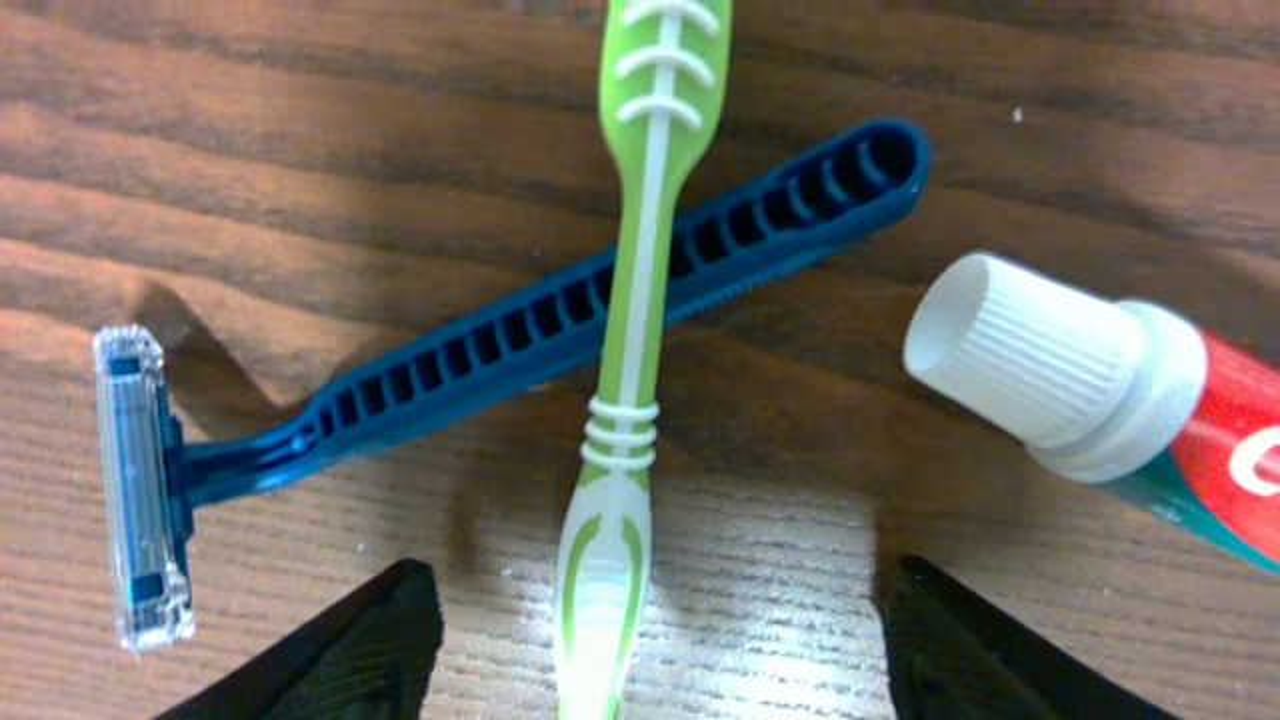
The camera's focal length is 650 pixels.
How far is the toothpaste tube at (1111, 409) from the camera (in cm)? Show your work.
Physical size ≈ 2.0 cm
Endpoints: (1079, 481), (1159, 306)
Size in pixels = √((1159 − 1079)² + (481 − 306)²) = 192 px
Distance = focal length × physical size ÷ size in pixels = 650 × 2.0 ÷ 192 = 6.8 cm
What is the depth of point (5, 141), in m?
0.09
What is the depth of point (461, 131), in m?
0.09
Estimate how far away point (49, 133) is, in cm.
9.2
